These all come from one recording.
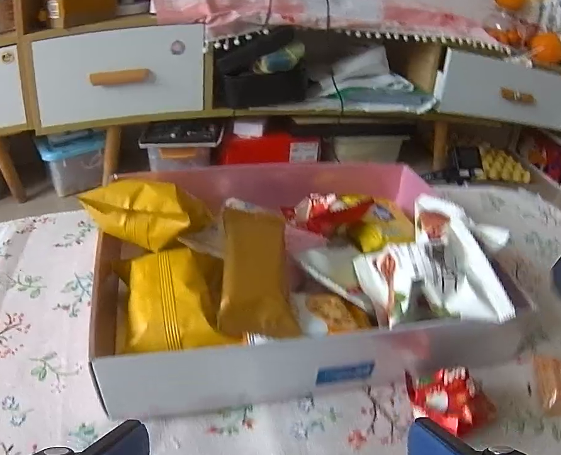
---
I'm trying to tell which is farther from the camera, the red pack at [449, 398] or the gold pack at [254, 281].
The gold pack

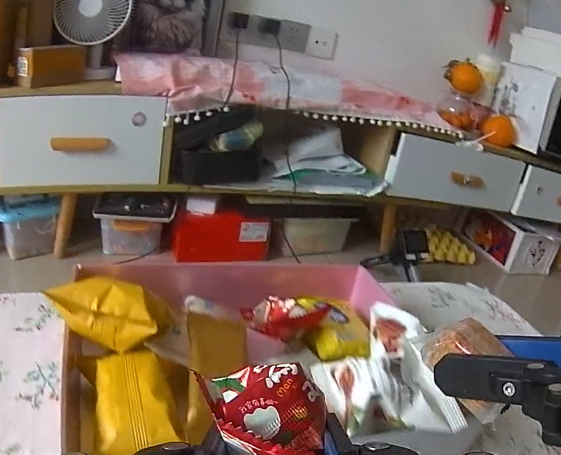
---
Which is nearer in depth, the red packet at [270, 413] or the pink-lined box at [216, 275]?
The red packet

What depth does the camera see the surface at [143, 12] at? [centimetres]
108.4 cm

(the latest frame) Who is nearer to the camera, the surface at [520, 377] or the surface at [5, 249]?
The surface at [520, 377]

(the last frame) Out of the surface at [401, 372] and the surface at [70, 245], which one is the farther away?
The surface at [70, 245]

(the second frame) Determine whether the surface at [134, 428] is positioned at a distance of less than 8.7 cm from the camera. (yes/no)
No

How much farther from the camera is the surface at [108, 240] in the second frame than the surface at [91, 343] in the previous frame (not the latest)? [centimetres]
88.6 cm

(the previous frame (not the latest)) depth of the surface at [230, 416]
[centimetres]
23.1 cm

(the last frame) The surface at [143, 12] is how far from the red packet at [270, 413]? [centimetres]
119.0 cm

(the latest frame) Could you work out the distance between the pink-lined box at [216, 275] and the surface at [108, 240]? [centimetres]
79.0 cm

